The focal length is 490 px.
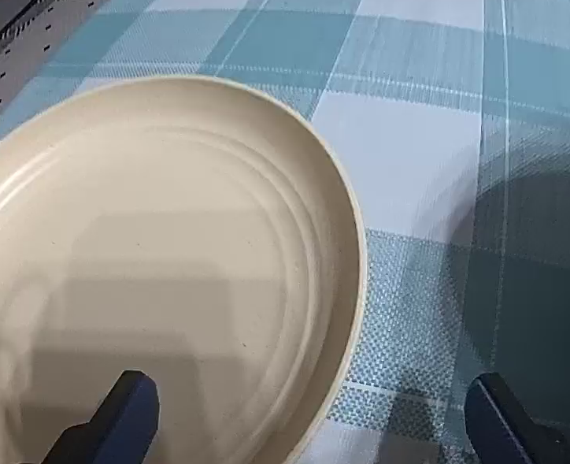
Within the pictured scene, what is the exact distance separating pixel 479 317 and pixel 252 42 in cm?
19.4

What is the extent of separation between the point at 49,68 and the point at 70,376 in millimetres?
225

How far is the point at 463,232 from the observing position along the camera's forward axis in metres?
0.171

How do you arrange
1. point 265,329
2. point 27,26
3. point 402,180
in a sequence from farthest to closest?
point 27,26 → point 402,180 → point 265,329

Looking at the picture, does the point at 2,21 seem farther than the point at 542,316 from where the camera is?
Yes

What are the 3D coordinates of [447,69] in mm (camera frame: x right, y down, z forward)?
(81, -83, 225)

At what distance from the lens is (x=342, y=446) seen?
135mm

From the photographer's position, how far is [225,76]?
244mm

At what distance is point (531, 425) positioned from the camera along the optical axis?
0.080 meters

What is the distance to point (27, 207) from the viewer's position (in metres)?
0.203

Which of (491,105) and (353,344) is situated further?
(491,105)

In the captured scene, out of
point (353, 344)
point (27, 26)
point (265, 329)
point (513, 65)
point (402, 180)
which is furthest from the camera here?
point (27, 26)

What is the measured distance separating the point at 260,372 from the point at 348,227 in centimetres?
5.5

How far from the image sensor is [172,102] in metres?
0.213

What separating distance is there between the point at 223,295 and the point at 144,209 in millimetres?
55

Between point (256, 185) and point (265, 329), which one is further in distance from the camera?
point (256, 185)

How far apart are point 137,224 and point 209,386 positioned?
76 millimetres

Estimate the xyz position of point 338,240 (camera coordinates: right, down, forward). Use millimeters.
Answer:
(18, 3, 161)

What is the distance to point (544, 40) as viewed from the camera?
234 mm

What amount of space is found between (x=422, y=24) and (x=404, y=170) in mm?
117

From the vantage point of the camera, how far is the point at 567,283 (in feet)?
0.501

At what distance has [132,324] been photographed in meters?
0.165

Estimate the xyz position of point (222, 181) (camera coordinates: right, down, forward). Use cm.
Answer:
(-2.5, -2.1, 19.5)
